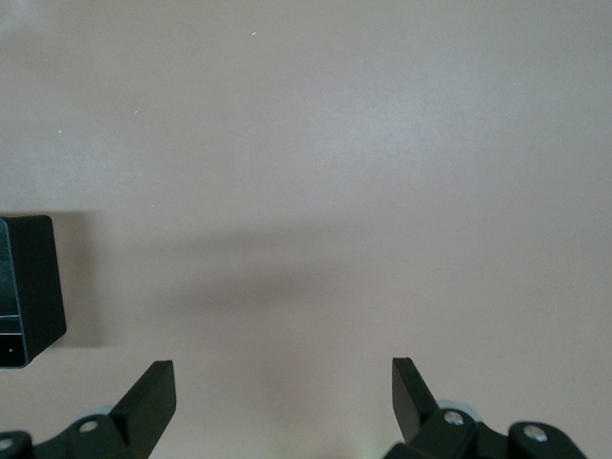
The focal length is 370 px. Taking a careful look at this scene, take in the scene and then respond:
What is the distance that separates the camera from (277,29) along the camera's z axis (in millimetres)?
570

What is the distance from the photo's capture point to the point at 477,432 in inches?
3.94

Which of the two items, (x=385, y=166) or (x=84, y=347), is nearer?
(x=385, y=166)

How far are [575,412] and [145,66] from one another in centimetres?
92.8

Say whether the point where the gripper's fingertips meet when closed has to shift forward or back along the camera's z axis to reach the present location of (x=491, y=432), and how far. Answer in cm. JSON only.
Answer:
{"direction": "back", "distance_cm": 5.7}

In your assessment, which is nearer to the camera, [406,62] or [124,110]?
[406,62]

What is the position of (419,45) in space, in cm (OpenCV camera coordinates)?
(16.9, -28.3, 56.0)

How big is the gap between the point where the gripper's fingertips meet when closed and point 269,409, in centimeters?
57.7

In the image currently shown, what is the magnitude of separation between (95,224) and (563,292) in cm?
79.9

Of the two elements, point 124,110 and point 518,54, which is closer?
point 518,54

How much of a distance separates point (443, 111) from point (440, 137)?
39mm

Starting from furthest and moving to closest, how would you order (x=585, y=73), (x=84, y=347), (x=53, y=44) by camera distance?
(x=84, y=347) → (x=53, y=44) → (x=585, y=73)

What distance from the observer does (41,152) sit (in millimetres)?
624

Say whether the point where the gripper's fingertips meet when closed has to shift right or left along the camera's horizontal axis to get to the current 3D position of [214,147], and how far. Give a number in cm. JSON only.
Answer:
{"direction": "left", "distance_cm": 14.2}

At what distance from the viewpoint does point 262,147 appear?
23.61 inches

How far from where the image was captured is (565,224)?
0.587 meters

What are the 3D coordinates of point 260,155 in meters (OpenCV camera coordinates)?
(-0.078, -0.123, 0.602)

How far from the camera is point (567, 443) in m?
0.091

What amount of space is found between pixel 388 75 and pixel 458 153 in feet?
0.538

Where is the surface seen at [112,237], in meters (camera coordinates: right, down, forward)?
(-0.341, 0.012, 0.640)

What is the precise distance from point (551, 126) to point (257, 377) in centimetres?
63.8

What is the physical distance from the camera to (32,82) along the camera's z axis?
1.989 feet

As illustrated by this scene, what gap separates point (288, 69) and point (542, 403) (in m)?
0.707

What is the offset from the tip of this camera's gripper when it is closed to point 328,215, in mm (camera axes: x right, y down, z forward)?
(44, -85, 446)

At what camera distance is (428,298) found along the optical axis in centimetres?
62.1

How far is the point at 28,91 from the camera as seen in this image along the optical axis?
60.9 cm

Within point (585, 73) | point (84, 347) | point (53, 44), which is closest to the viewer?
point (585, 73)
